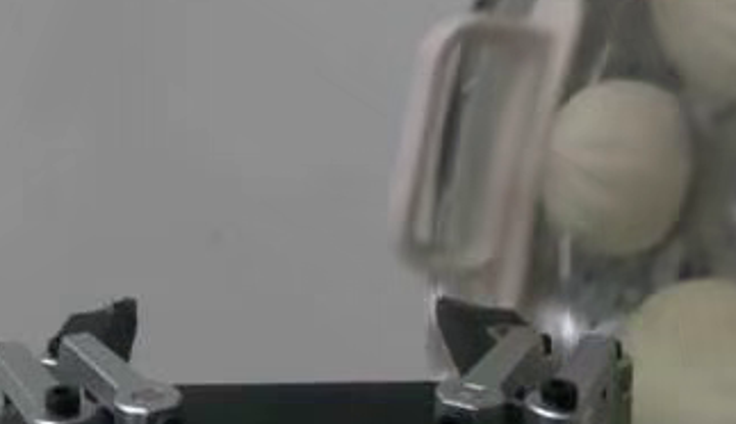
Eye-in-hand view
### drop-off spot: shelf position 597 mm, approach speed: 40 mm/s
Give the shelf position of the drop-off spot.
597 mm

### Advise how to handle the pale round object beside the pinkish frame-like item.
Grip it gently around its widest part, without squeezing hard, so that it isn't crushed or sent rolling.

### Looking at this photo, what's the depth of the surface at (702,112)?
331 mm

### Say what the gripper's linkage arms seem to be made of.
The linkage arms seem to be made of silvery metal.

### Which is farther out, the spot near (479,142) or the surface at (194,292)?
The surface at (194,292)

### what is distance of the surface at (167,103) to the camera
558 mm

### The surface at (231,3) and the spot near (479,142): distance?
268 mm

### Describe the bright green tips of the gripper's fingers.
The fingertips aren't bright green; they are dark grey or black and have an angular shape.

